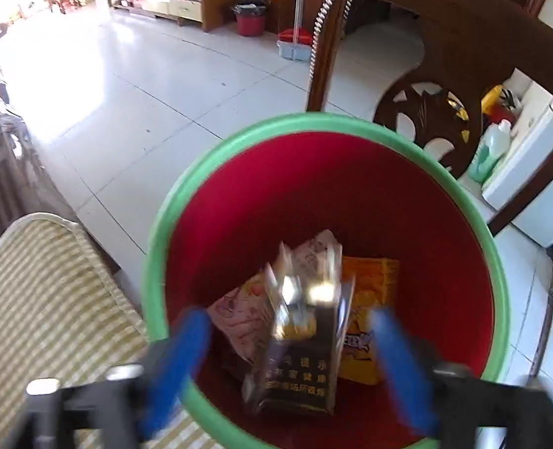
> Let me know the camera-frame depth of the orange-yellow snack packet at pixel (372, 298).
about 28.7 centimeters
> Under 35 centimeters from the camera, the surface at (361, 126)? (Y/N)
Y
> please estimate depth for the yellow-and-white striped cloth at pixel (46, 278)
about 19.8 centimeters
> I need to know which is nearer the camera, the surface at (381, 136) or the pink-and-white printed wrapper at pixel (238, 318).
the surface at (381, 136)
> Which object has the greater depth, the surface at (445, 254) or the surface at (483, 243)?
the surface at (445, 254)
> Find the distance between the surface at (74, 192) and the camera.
about 116.7 centimeters
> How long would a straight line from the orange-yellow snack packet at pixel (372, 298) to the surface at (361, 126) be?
about 16.6 centimeters
